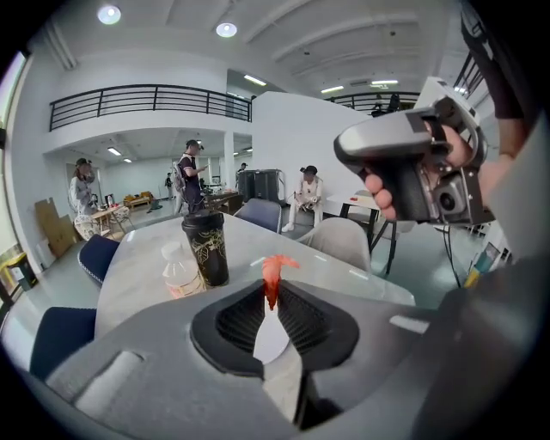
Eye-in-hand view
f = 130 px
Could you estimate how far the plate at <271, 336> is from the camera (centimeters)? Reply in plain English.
The photo places the plate at <271, 336> at a depth of 19.1 cm.

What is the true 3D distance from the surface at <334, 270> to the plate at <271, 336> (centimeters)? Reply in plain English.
Straight-line distance, the surface at <334, 270> to the plate at <271, 336>: 25.1 cm.

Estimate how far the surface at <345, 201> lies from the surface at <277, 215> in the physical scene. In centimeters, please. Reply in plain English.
distance from the surface at <277, 215> to the surface at <345, 201> is roughly 85.6 cm

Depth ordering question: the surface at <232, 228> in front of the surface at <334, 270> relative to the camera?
no

